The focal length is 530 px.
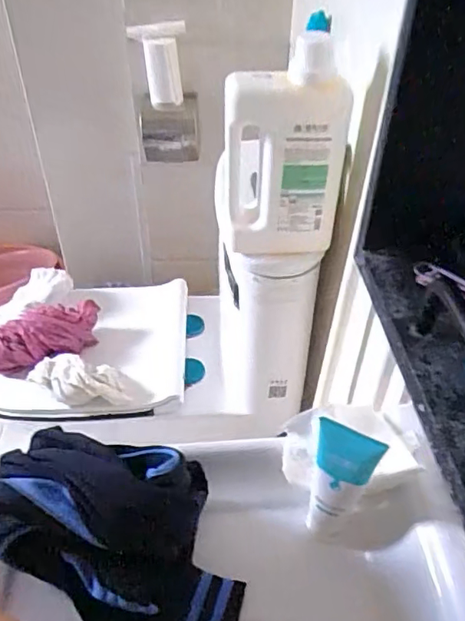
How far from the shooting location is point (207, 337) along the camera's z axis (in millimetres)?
1216

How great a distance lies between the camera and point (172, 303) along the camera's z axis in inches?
47.73

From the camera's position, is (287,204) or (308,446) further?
(287,204)

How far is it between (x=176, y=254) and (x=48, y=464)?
122.4 centimetres

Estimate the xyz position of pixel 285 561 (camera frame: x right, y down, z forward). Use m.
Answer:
(0.053, 0.247, 0.521)

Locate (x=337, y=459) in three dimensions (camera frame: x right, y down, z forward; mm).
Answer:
(90, 128, 454)

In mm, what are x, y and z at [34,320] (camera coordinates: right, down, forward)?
(-391, 20, 1088)

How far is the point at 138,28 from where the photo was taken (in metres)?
1.286

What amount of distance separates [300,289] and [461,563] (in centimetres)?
48.7

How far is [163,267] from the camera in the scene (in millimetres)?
1707

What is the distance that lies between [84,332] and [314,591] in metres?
0.750

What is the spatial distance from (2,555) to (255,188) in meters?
0.535

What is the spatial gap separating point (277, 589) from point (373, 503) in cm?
12.6

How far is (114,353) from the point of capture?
1158 mm

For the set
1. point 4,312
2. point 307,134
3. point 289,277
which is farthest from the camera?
point 4,312

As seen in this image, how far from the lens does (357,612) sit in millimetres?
480

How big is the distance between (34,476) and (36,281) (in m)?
0.827

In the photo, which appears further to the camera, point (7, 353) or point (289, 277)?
point (7, 353)

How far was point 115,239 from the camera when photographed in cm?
171.7

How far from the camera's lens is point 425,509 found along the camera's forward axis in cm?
47.2

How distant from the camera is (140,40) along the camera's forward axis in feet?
4.246

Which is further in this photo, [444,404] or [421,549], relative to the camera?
[421,549]

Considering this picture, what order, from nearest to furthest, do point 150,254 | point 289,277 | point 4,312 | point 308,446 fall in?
point 308,446 → point 289,277 → point 4,312 → point 150,254
